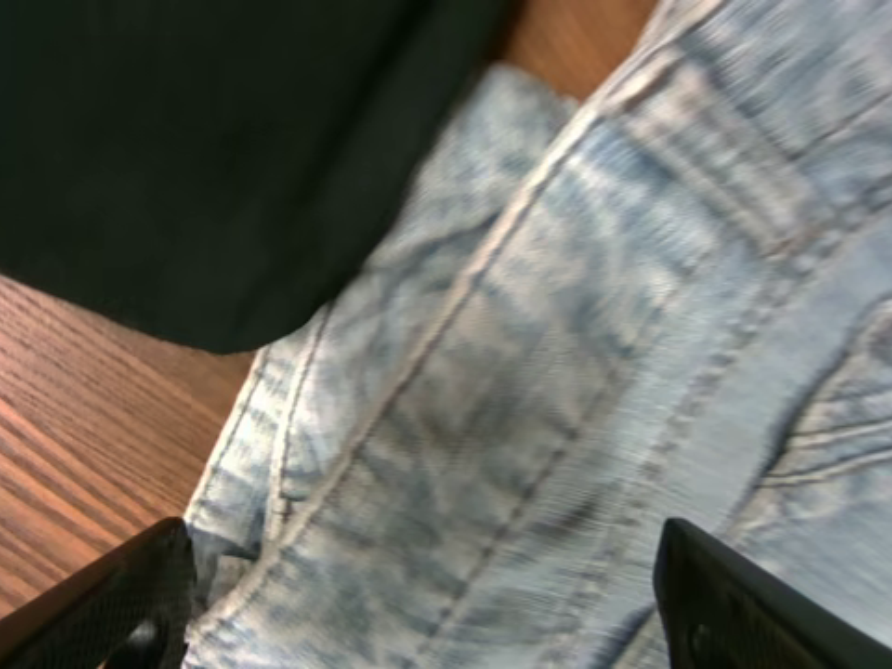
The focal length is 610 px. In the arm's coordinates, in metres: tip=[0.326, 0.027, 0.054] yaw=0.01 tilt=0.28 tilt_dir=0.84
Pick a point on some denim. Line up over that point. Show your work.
Denim: at (703, 337)
Spot straight below the gripper: (382, 412)
Offset right in the picture: about 0.086 m
Offset up in the picture: about 0.017 m
Picture right, in the arm's axes = (cos(yaw), sin(yaw)) = (cos(0.01), sin(0.01)) = (1.000, 0.010)
Picture up, in the arm's axes = (-sin(yaw), cos(yaw)) = (-0.010, 1.000)
Move = offset right * picture right + offset up * picture up = 0.086 * (1.000, 0.010) + 0.017 * (-0.010, 1.000) = (0.086, 0.018) m
New position = tip + move = (0.326, 0.027) + (0.086, 0.018) = (0.412, 0.045) m
Length of the move = sqrt(0.086^2 + 0.018^2) = 0.088 m
Lined up to begin with (within 0.02 m)? 0.088 >= 0.02, so no
